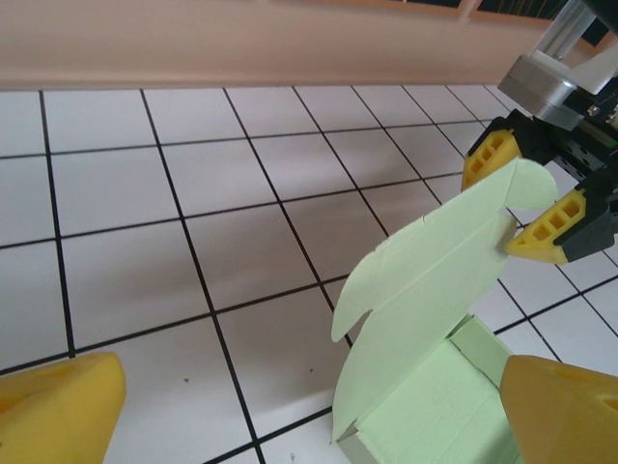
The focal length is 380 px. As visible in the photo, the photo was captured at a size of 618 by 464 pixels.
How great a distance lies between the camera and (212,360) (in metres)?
0.285

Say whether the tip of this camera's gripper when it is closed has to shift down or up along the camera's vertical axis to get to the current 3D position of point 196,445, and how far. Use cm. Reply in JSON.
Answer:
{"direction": "down", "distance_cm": 10.4}

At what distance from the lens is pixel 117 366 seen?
0.092 metres

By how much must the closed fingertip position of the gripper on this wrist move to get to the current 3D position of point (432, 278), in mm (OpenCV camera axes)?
(73, -8, 133)

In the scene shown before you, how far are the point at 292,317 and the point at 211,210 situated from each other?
13.1cm

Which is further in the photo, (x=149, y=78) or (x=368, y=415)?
(x=149, y=78)

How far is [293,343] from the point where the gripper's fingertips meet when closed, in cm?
22.3

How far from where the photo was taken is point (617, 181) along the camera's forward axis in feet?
0.764

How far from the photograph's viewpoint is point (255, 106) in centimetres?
48.4

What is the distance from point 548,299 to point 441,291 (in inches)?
9.66

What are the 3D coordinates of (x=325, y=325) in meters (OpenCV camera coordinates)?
(0.016, 0.078, 0.327)

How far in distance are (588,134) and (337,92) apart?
0.365 metres

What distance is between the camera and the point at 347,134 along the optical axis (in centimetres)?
50.1

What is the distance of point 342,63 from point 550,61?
1.316ft

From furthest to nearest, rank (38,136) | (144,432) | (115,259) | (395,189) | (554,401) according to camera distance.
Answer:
(395,189), (38,136), (115,259), (144,432), (554,401)

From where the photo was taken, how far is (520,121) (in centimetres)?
28.8

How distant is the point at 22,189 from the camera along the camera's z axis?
0.327 metres

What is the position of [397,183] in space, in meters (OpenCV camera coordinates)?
(0.111, -0.063, 0.469)

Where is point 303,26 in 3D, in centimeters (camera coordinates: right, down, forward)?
(-0.5, -27.8, 50.8)

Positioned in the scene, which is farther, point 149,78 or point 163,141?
point 149,78

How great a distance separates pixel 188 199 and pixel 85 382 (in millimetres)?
304

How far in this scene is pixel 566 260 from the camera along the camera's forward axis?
0.264 metres

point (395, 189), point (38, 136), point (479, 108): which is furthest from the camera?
point (479, 108)

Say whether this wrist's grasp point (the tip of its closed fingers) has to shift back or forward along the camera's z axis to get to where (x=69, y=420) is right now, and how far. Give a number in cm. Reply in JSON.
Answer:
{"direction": "back", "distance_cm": 1.9}

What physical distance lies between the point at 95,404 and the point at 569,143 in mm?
313

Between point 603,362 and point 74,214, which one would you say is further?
point 603,362

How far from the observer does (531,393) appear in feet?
0.274
